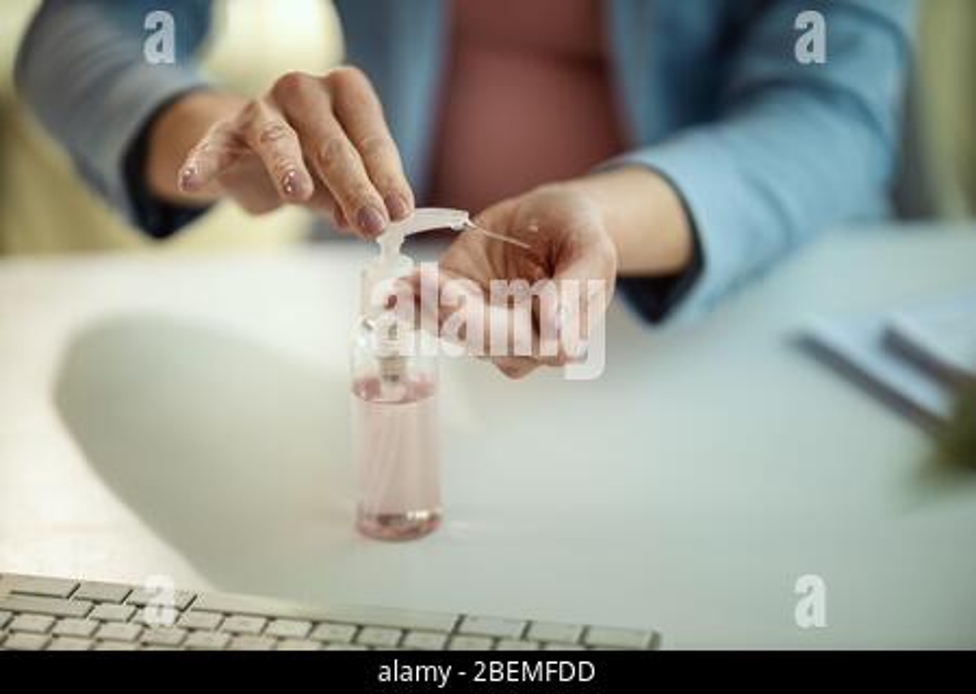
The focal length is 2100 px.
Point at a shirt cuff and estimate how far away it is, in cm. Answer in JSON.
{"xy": [142, 194], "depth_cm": 103.0}
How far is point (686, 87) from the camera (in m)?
1.128
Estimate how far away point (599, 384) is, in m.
0.998
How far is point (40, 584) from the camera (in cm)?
80.8
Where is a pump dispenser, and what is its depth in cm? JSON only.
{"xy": [395, 400], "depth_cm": 84.3}
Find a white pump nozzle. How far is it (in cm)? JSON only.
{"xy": [395, 241], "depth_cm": 80.9}
